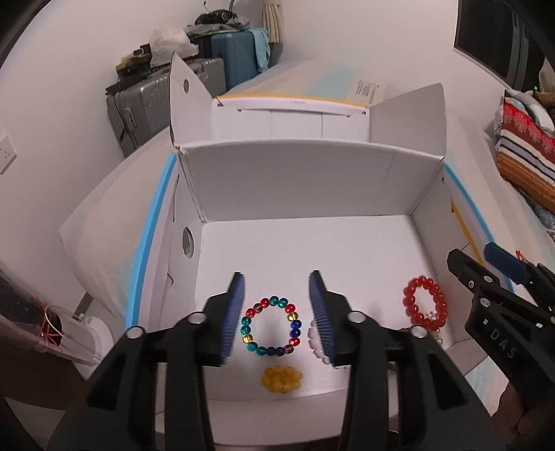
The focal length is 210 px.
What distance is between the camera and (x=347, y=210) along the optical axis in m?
0.284

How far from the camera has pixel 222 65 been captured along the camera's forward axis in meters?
0.667

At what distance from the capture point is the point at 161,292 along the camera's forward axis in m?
0.136

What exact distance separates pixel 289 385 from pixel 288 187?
21.4cm

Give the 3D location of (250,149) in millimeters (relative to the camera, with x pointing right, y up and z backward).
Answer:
(-25, 77, -197)

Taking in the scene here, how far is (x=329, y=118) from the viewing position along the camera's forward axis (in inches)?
15.63

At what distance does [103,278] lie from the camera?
0.234 metres

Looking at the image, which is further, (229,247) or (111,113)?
(111,113)

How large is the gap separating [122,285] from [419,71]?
1.425m

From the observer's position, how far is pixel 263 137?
7.61 inches

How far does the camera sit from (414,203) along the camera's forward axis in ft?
0.918

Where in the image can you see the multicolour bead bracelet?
[271, 326]

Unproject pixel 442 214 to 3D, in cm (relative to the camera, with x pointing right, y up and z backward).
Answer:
(22.9, 1.9, -22.7)

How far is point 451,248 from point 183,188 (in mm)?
336

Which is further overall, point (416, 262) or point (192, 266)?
point (416, 262)

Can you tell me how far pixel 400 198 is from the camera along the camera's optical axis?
27.0cm

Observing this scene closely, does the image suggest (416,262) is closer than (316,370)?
No

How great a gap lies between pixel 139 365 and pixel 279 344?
0.556 ft
